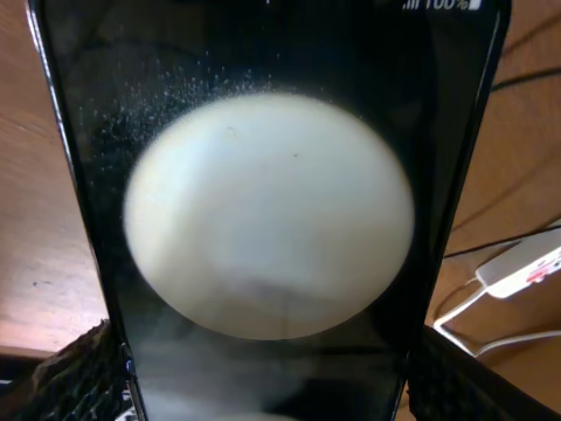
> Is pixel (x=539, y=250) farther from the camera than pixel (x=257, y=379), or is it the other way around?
pixel (x=539, y=250)
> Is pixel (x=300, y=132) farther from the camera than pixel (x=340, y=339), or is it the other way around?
pixel (x=340, y=339)
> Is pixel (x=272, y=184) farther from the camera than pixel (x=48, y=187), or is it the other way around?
pixel (x=48, y=187)
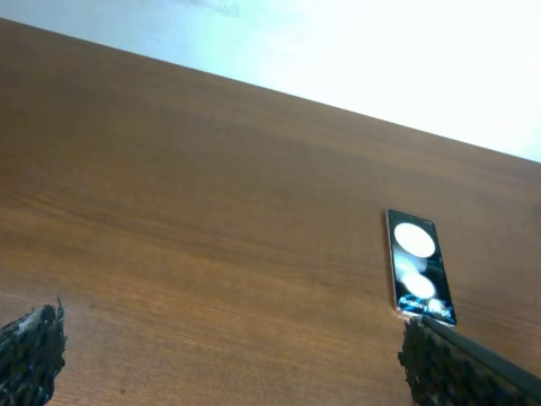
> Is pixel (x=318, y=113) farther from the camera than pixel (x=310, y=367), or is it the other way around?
pixel (x=318, y=113)
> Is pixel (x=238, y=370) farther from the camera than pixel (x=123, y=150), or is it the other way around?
pixel (x=123, y=150)
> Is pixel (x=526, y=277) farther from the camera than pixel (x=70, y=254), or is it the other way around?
pixel (x=526, y=277)
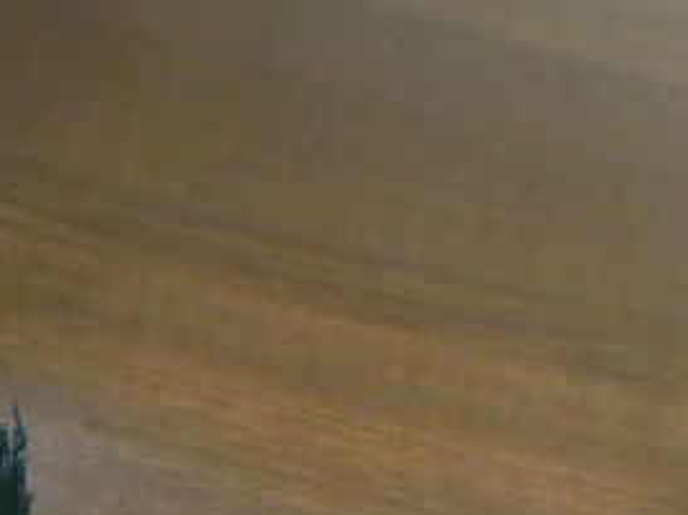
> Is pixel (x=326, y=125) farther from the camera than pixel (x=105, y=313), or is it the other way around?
pixel (x=326, y=125)
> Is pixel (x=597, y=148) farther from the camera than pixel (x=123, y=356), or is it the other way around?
pixel (x=597, y=148)
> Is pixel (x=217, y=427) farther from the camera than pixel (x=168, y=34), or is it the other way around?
pixel (x=168, y=34)
